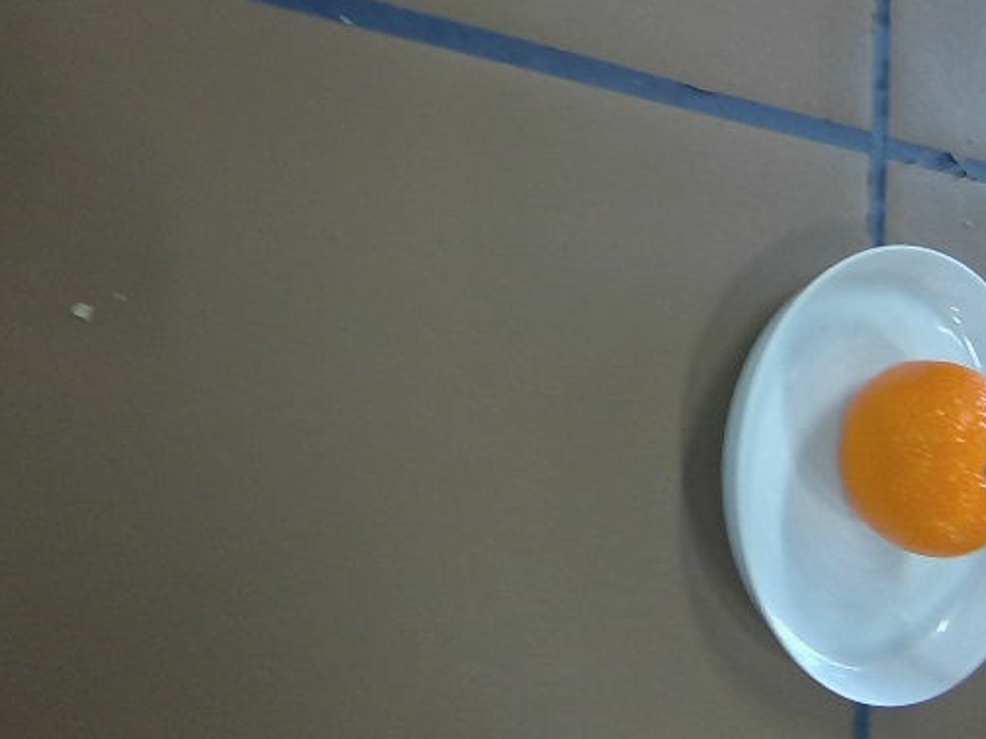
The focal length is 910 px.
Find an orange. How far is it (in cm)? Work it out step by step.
Location: (940, 460)
Opposite edges: (923, 553), (947, 361)
Size in the image = sqrt((947 - 923)^2 + (553 - 361)^2) = 193 px
Actual size ≈ 7.9 cm
Depth = focal length * actual size / size in the image = 910 * 7.9 / 193 = 37.2 cm
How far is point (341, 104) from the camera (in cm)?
28.2
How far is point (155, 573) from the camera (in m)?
0.251
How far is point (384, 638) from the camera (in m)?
0.285
